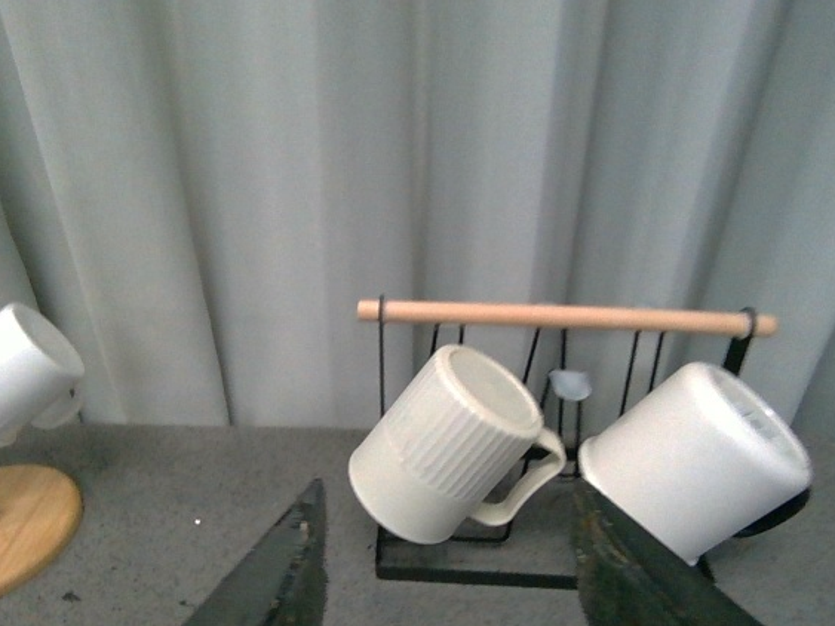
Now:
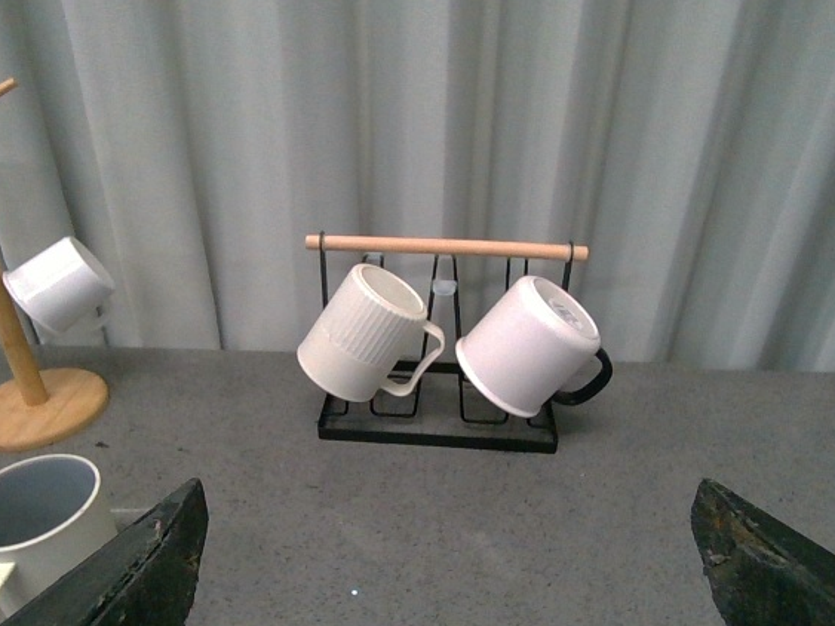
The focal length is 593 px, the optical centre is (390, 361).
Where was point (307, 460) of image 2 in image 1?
[365, 619]
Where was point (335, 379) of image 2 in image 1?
[405, 515]
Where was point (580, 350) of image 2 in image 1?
[785, 486]
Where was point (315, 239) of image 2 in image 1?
[372, 307]
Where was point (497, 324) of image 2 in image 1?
[655, 440]
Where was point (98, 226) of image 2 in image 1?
[59, 272]
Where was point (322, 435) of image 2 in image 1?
[382, 573]
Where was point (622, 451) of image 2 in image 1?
[800, 590]
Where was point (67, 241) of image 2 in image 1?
[9, 312]
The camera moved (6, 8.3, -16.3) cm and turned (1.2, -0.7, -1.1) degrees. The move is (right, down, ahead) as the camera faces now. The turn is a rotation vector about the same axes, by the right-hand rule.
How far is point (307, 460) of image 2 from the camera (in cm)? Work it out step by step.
Match in image 1: (365, 619)
Lens distortion: small
With the camera's turn undone = (365, 619) rotated by (-1.2, 0.7, 1.1) degrees = (367, 633)
Parallax in y = 633 - 460 = 173 px
Pixels from centre = 633 - 361 = 272 px
Depth = (focal length * move down - pixels from centre * move ahead) / parallax = (593 * 8.3 - 272 * (-16.3)) / 173 = (4921.9 - (-4433.6)) / 173 = 9355.5 / 173 = 54.1 cm
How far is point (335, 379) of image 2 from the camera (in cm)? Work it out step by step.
Match in image 1: (405, 515)
Lens distortion: small
With the camera's turn undone = (405, 515) rotated by (-1.2, 0.7, 1.1) degrees = (409, 529)
Parallax in y = 529 - 379 = 150 px
Pixels from centre = 529 - 361 = 168 px
Depth = (focal length * move down - pixels from centre * move ahead) / parallax = (593 * 8.3 - 168 * (-16.3)) / 150 = (4921.9 - (-2738.4)) / 150 = 7660.3 / 150 = 51.1 cm
